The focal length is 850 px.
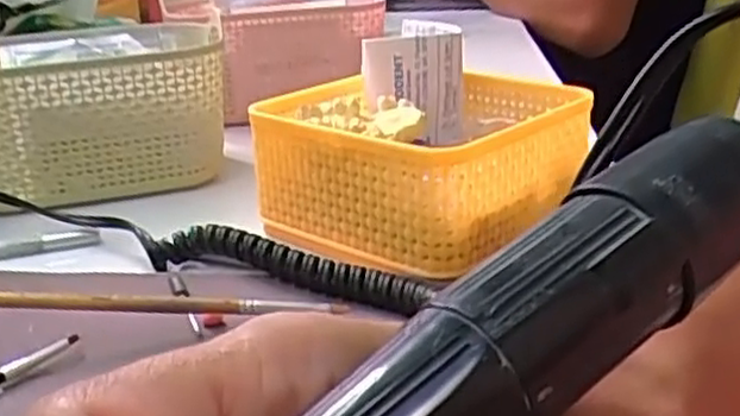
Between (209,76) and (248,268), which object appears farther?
(209,76)

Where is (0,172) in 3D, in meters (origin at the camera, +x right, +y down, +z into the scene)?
(-0.203, -0.019, 0.458)

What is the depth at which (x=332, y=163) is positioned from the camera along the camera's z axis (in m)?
0.383

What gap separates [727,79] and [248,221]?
2.981ft

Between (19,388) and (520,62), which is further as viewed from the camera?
(520,62)

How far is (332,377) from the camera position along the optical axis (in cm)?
13.8

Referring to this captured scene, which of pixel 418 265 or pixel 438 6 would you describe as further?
pixel 438 6

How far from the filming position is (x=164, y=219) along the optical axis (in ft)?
1.622

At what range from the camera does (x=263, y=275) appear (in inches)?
14.66

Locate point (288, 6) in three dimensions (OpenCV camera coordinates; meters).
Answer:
(-0.059, -0.146, 0.617)

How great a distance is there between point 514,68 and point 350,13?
0.534 meters

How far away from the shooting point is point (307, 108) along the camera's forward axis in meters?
0.423

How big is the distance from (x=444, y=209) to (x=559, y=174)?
0.280 ft

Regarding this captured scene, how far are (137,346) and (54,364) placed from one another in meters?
0.032

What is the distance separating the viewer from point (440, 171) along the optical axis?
347 mm

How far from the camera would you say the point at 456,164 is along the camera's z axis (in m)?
0.347

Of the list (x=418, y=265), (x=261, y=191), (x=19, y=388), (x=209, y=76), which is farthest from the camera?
(x=209, y=76)

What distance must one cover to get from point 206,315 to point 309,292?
0.161ft

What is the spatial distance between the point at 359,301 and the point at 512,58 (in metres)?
0.806

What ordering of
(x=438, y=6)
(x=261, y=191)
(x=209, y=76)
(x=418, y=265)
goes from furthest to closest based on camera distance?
(x=438, y=6), (x=209, y=76), (x=261, y=191), (x=418, y=265)

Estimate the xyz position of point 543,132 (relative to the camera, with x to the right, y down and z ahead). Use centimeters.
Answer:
(7.8, -3.4, 38.7)

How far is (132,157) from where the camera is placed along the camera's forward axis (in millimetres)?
478

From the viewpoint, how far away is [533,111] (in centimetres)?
45.5
